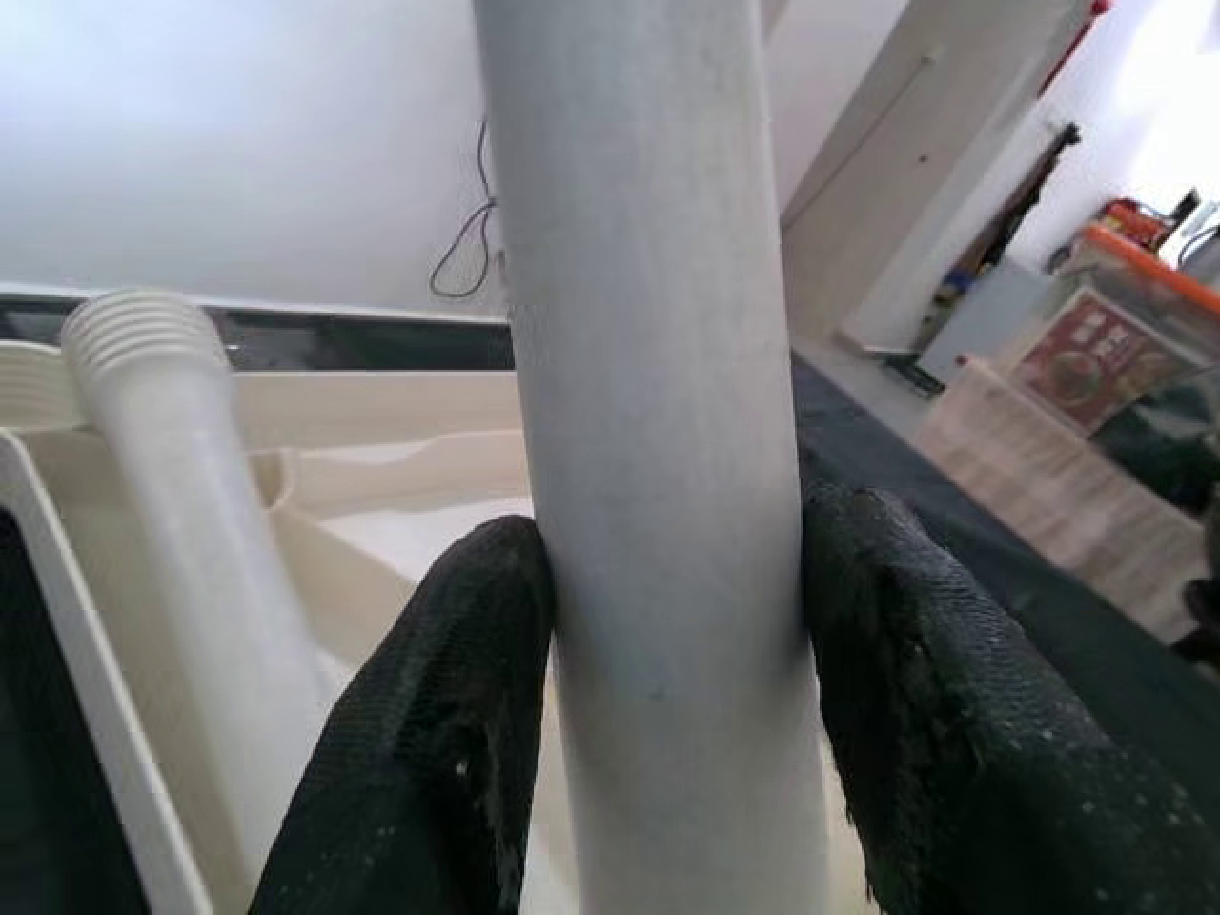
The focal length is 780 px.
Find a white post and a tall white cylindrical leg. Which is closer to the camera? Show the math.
White post: at (624, 103), depth ≈ 7.9 cm
Tall white cylindrical leg: at (145, 357), depth ≈ 23.6 cm
Compare the depths: 7.9 < 23.6
Closer: white post
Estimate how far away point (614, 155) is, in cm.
8.0
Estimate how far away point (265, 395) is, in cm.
29.9
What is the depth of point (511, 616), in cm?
7.8
